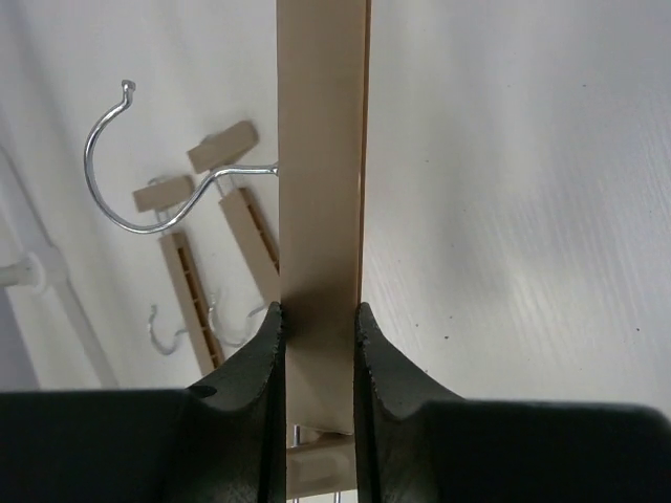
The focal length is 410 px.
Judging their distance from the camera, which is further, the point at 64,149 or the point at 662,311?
the point at 64,149

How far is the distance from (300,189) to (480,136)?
0.152 meters

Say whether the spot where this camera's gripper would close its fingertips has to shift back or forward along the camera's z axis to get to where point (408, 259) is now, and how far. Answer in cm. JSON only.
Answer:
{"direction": "forward", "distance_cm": 12.7}

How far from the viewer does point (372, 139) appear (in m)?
0.273

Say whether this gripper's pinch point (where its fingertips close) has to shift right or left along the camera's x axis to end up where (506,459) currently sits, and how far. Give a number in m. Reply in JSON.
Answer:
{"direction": "right", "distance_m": 0.018}

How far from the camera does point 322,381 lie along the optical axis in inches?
5.77

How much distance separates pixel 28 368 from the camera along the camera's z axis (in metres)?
0.649

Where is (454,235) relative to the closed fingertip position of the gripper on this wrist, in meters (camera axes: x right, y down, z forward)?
(0.078, -0.033, 0.108)

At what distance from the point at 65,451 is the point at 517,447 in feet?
0.116

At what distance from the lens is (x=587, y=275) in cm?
22.4

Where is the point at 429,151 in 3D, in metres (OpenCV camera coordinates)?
(0.058, -0.065, 0.255)

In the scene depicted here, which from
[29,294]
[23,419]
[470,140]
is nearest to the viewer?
[23,419]

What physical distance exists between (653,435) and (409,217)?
24.2cm

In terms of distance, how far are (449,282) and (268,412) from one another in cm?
19.6

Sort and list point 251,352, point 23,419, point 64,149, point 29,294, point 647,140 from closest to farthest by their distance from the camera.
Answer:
point 23,419 → point 251,352 → point 647,140 → point 64,149 → point 29,294

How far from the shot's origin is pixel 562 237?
0.227m

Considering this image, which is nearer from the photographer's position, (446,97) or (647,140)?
(647,140)

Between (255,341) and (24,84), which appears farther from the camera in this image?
(24,84)

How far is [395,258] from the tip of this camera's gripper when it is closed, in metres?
0.140

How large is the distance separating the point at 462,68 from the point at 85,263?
1.520 ft

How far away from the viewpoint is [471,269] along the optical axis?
256 millimetres

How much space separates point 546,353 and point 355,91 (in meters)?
0.201

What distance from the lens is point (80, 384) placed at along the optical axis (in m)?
0.549

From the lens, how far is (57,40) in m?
0.433

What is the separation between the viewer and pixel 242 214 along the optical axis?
12.83 inches

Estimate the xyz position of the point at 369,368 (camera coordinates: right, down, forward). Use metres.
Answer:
(0.007, 0.025, 0.089)

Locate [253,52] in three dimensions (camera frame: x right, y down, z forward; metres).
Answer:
(-0.062, -0.153, 0.308)
